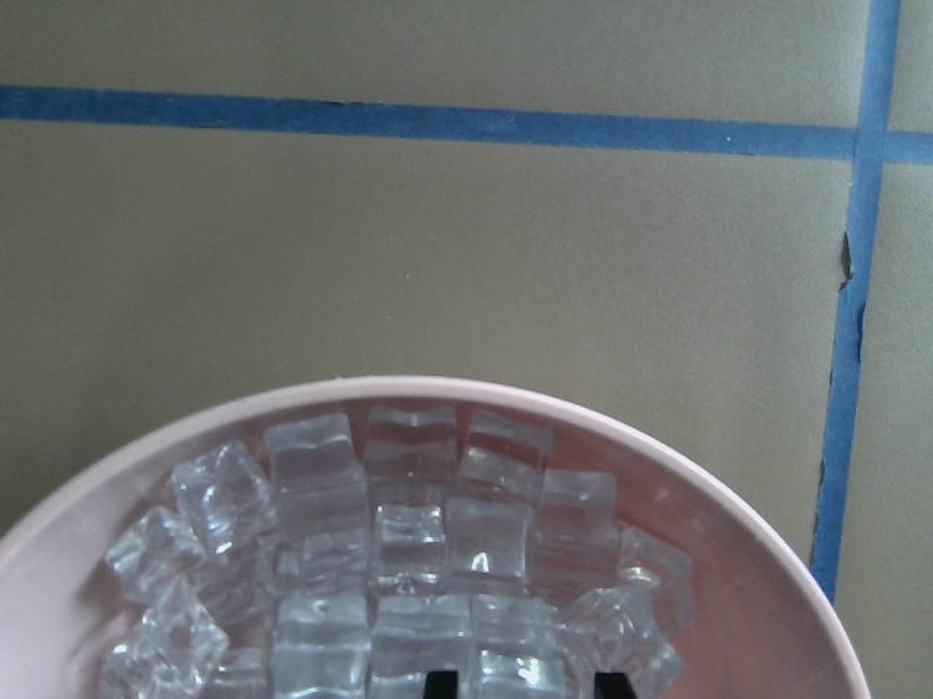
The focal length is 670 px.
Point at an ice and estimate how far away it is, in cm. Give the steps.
Pixel: (161, 546)
Edge pixels: (121, 581), (189, 525)
Apparent size = sqrt((189 - 121)**2 + (581 - 525)**2) = 88 px
Physical size ~ 2.2 cm
Depth = focal length * physical size / apparent size = 670 * 2.2 / 88 = 16.8 cm
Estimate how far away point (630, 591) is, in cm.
17.7
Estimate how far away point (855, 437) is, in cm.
23.1
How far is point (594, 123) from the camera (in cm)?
21.2
